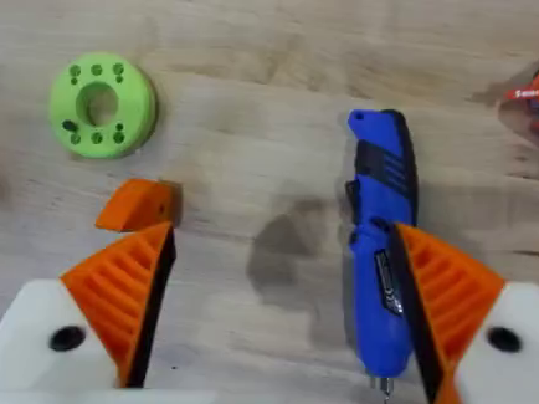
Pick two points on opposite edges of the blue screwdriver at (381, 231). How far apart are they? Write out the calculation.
Actual size ≈ 21.4 cm
Opposite edges: (381, 111), (381, 390)
Size in pixels = 390 - 111 = 279 px
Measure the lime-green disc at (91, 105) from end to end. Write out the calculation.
Actual size ≈ 8.9 cm
Opposite edges: (50, 105), (155, 105)
Size in pixels = 155 - 50 = 105 px
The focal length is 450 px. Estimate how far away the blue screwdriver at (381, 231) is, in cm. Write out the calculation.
Distance from the camera = focal length × actual size / size in pixels = 450 × 21.4 / 279 = 34.5 cm
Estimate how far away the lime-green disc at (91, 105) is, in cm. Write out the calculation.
Distance from the camera = focal length × actual size / size in pixels = 450 × 8.9 / 105 = 38.1 cm
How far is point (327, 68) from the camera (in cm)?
38.0
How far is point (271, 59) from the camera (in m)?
0.385
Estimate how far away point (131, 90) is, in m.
0.375
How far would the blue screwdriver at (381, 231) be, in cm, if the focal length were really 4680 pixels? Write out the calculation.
Distance from the camera = focal length × actual size / size in pixels = 4680 × 21.4 / 279 = 359.0 cm
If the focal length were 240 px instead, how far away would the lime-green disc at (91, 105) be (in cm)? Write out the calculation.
Distance from the camera = focal length × actual size / size in pixels = 240 × 8.9 / 105 = 20.3 cm
